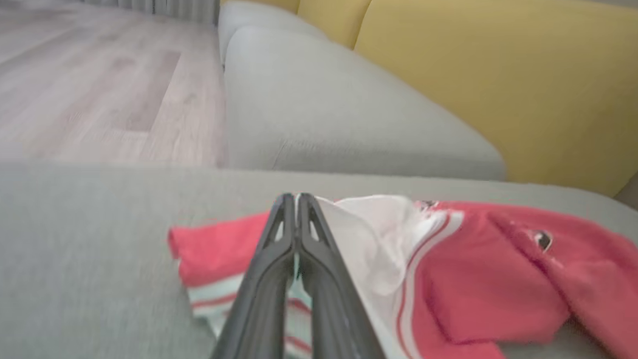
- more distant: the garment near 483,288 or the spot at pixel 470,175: The spot at pixel 470,175
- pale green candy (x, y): Pale green candy not visible
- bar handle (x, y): No bar handle in view
